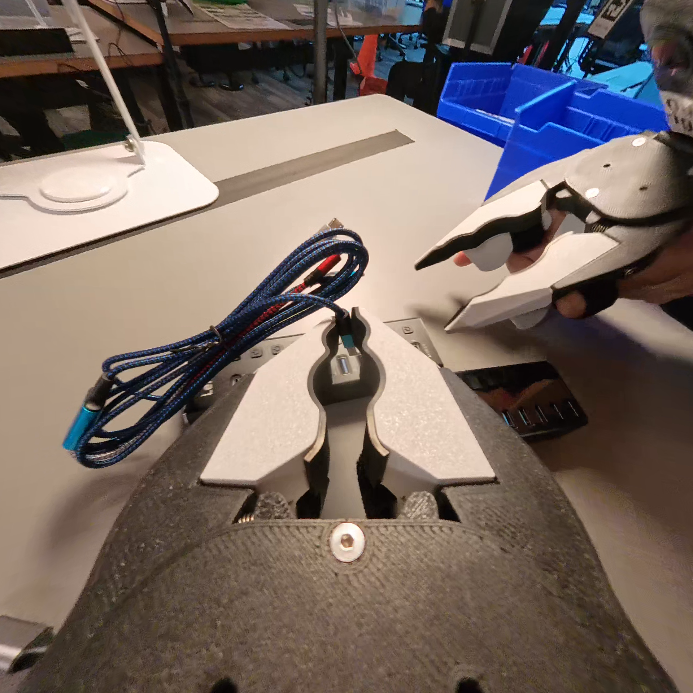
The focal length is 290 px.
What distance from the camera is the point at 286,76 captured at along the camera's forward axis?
324.9 centimetres

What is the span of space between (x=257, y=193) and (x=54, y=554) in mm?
344

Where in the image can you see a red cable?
(322,270)

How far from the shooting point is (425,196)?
377mm

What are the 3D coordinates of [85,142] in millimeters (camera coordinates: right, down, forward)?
(-1397, -1092, 1558)

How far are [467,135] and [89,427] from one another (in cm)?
65.1

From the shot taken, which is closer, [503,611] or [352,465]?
[503,611]

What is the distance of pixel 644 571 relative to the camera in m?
0.166

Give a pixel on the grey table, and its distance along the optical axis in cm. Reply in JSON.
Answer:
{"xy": [375, 195], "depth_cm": 36.7}

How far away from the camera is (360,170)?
1.311 feet

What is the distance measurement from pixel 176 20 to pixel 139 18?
0.137 meters

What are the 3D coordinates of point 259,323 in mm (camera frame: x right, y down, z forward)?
(-43, -11, 144)

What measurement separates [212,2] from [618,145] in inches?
87.12

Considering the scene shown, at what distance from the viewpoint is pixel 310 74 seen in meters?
3.349

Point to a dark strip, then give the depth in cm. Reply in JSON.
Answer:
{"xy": [318, 161], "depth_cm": 40.0}

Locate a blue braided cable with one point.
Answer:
[225, 345]

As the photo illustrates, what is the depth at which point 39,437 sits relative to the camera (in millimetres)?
169

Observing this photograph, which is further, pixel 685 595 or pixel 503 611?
pixel 685 595

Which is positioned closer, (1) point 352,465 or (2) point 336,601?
(2) point 336,601

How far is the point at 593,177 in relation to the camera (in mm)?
183

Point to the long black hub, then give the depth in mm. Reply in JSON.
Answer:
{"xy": [534, 390], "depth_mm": 199}

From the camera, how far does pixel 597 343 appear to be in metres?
0.263
